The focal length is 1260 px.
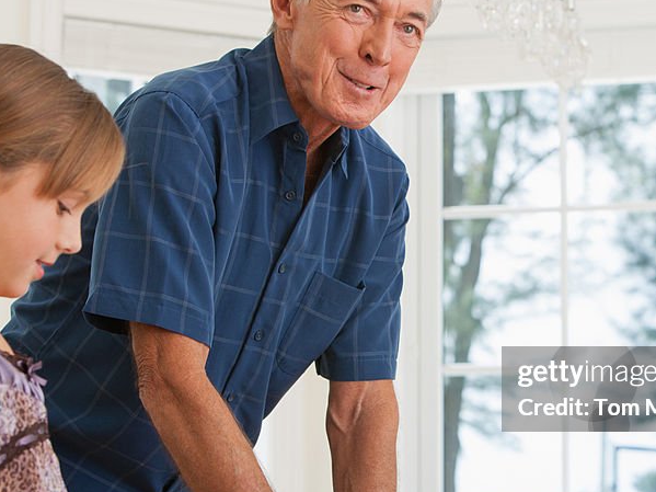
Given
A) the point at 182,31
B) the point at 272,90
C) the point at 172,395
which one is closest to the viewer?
the point at 172,395

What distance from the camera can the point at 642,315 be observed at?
396 cm

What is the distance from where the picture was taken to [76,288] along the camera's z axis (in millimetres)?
1502

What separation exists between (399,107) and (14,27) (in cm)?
125

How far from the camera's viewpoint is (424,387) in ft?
13.6

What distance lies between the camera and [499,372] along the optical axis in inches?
161

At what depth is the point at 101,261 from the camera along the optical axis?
1.36 metres

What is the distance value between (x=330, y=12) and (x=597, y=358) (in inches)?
105

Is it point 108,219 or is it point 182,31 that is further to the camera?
point 182,31

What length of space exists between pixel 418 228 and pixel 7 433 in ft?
10.5

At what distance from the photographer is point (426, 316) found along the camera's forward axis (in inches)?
164

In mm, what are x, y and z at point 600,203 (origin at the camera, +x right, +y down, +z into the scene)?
(883, -139, 4029)

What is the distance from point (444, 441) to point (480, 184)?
2.82 feet

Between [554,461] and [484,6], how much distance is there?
166cm

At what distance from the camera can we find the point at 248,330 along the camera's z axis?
1558mm

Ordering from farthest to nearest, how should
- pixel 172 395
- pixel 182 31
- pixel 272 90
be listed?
pixel 182 31 > pixel 272 90 > pixel 172 395

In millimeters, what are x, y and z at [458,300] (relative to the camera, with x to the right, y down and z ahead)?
(433, 182, 4153)

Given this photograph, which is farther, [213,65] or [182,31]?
[182,31]

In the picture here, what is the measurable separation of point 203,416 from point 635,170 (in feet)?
9.71

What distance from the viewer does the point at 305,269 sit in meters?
1.59

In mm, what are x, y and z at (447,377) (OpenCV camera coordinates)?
(396, 436, 4147)

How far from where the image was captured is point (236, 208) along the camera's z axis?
4.93 feet
